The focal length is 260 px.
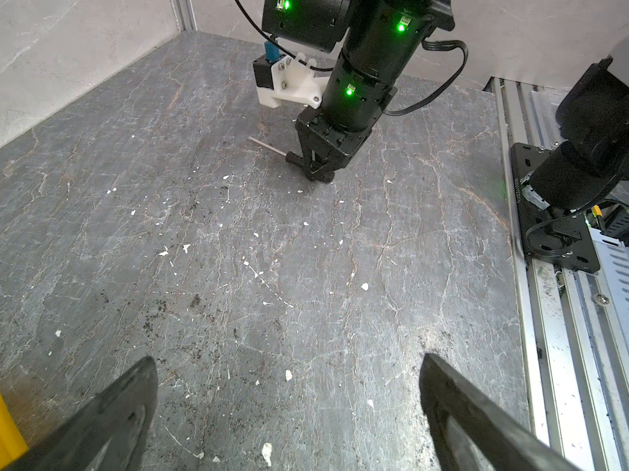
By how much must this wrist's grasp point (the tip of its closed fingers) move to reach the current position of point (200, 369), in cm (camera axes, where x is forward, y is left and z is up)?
(13.7, 9.3, -6.5)

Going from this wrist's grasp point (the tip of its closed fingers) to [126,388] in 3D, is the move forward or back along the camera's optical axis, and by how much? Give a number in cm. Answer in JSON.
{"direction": "back", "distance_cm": 2.0}

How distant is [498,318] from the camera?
0.29m

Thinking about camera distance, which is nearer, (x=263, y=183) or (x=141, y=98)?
(x=263, y=183)

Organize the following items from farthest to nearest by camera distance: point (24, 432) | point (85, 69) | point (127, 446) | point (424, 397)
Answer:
point (85, 69)
point (24, 432)
point (424, 397)
point (127, 446)

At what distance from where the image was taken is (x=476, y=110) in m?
0.51

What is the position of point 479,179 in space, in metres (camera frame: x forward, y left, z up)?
(0.403, -0.233, 0.077)

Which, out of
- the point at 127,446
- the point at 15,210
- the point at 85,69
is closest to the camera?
the point at 127,446

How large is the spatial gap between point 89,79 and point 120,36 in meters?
0.12

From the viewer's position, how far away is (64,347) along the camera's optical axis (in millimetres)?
229

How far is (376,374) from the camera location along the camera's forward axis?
24.8 centimetres

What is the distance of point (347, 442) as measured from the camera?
21.8 centimetres

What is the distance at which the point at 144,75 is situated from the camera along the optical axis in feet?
1.70

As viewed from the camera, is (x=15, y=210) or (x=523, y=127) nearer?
(x=15, y=210)

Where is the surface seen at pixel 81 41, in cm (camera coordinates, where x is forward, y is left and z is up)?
(45.2, 44.8, 34.9)

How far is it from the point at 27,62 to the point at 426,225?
0.67 m

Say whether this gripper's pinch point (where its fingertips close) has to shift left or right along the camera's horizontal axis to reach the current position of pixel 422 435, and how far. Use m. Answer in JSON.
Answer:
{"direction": "right", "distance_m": 0.095}

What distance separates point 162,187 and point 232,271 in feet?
0.55

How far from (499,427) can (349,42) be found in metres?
0.25

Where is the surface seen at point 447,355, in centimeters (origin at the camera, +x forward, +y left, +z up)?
(26.4, -12.1, -10.4)

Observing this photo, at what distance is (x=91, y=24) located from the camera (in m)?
0.46

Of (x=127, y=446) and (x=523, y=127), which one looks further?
(x=523, y=127)

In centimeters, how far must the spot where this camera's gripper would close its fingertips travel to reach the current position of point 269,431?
15.9

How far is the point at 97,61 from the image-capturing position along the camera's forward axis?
1.600 feet

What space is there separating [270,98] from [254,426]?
0.31m

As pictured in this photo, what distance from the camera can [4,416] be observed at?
0.17 m

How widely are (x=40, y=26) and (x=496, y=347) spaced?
77.6cm
